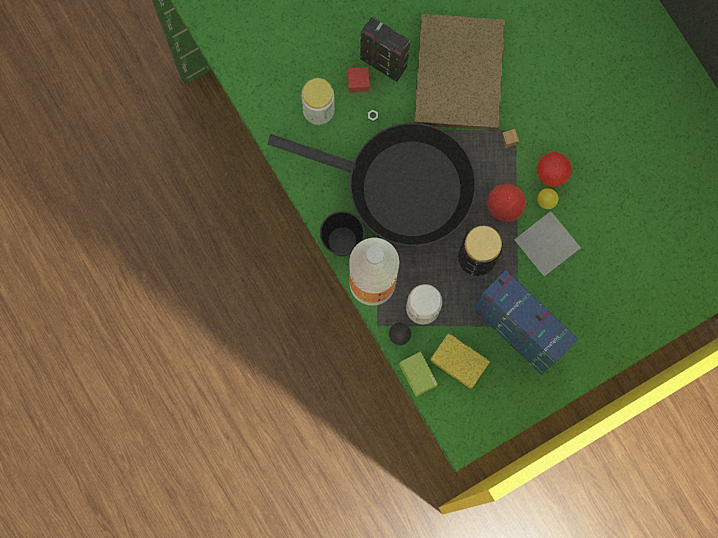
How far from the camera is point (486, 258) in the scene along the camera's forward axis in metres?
2.942

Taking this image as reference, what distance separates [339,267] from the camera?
3.093 metres

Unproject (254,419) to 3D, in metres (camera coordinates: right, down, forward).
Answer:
(-0.256, 0.371, 3.985)

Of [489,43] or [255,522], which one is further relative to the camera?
[255,522]

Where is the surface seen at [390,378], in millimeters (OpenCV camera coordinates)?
(79, 271, 4003)

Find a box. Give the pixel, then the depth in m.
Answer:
[459, 71], 3.133 m

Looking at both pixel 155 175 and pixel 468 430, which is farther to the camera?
pixel 155 175

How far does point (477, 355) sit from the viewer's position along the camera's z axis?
3030mm

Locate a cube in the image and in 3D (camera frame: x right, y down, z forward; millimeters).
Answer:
(510, 138), at (290, -251, 3110)

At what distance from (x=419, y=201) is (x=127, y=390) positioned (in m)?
1.200

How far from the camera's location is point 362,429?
3.982 metres

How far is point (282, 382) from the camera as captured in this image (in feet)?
13.125

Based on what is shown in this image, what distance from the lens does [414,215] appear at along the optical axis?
3106 millimetres

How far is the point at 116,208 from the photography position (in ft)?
13.353

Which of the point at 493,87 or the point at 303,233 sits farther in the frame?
the point at 303,233

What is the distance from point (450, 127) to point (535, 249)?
288 millimetres

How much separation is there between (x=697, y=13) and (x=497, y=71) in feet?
1.283

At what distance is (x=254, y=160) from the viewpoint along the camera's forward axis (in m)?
4.092

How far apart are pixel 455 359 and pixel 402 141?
1.432 ft
